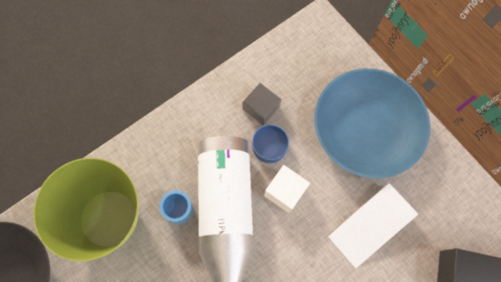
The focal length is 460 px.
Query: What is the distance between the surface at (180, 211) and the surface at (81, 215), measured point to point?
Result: 4.3 inches.
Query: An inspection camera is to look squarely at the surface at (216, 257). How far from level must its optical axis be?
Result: 58°.
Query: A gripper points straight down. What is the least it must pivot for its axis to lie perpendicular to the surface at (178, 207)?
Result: 0°.
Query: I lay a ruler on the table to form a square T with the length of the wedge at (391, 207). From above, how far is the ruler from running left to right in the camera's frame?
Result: 46°.
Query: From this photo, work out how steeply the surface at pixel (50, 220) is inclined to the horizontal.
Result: 78°.
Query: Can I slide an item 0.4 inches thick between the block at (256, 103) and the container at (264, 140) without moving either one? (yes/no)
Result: No.
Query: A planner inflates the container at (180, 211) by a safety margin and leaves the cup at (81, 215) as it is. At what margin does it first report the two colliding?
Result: 0.9 inches.
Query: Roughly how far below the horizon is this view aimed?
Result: 73°.
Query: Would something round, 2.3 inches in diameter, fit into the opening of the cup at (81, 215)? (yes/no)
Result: Yes.
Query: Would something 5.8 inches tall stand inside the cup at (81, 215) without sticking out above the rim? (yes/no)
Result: No.
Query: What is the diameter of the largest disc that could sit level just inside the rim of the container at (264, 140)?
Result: 1.6 inches.
